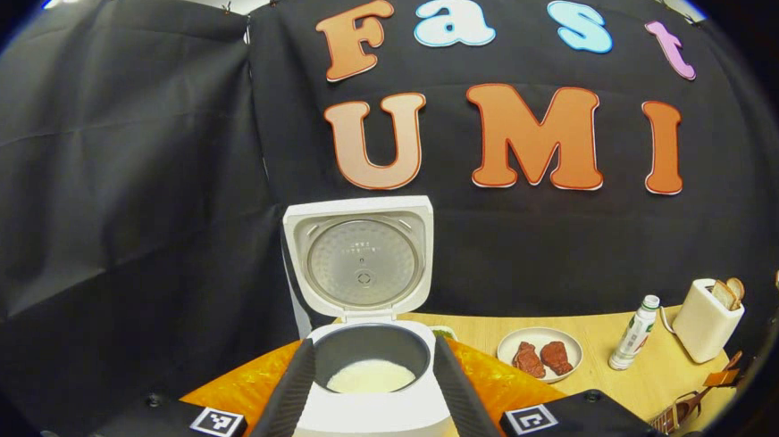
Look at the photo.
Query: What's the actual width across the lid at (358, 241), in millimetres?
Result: Approx. 235 millimetres
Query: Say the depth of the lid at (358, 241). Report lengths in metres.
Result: Approx. 0.457 metres
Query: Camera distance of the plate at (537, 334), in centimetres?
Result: Approx. 55.3 centimetres
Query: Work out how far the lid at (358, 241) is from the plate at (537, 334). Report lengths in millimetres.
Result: Approx. 503 millimetres
